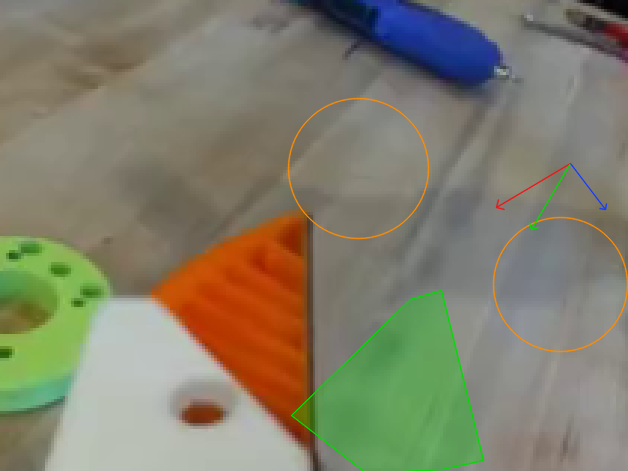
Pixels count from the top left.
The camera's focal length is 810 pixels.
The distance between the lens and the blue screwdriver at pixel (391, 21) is 65.3 cm.
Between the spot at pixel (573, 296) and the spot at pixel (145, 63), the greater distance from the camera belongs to the spot at pixel (145, 63).
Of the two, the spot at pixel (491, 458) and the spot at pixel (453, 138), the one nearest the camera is the spot at pixel (491, 458).
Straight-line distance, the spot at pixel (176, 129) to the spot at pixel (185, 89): 5.2 cm.
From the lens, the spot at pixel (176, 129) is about 50.9 cm away.
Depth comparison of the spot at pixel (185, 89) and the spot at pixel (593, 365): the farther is the spot at pixel (185, 89).
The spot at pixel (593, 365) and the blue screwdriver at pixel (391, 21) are 34.0 cm apart.
